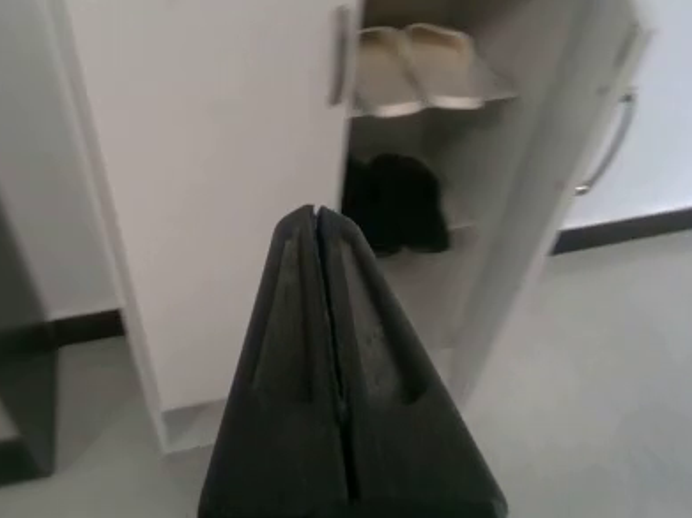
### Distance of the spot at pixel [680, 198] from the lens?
144.0 centimeters

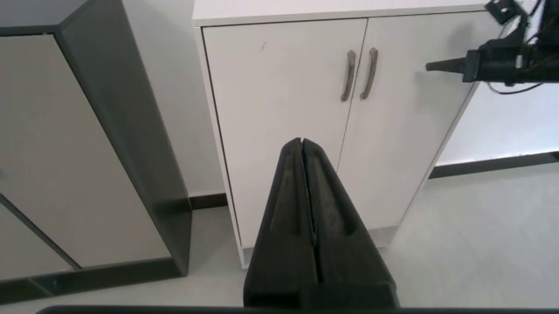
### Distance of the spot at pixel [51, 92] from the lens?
43.1 centimeters

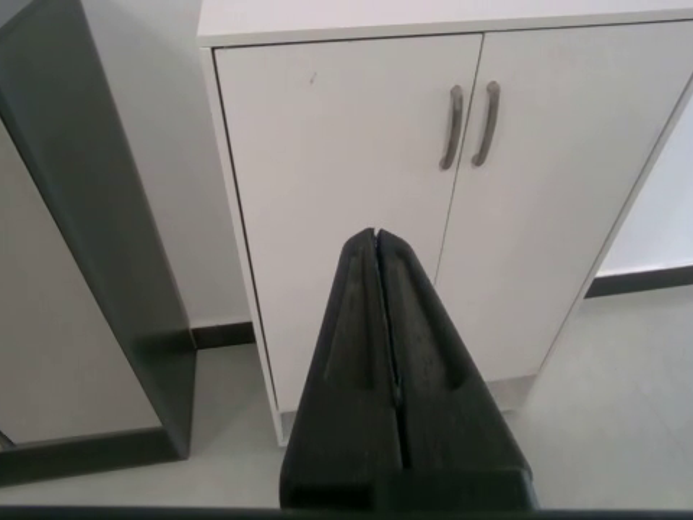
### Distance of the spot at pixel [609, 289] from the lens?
125.0 centimeters

